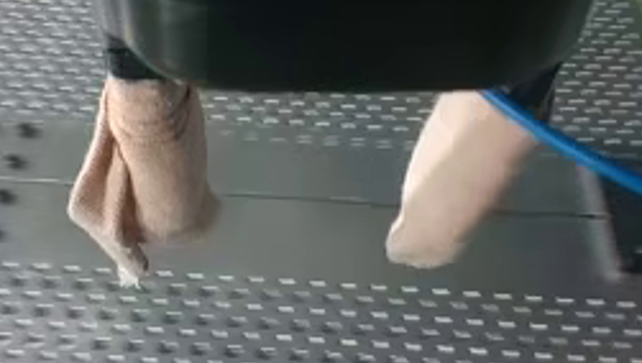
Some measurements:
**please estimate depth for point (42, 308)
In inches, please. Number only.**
18.8

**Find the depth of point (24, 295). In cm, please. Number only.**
48.1

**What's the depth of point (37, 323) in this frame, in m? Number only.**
0.470

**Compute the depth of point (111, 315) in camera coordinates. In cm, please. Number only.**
48.2

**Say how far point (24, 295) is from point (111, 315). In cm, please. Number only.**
5.7

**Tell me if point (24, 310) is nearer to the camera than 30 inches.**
Yes.

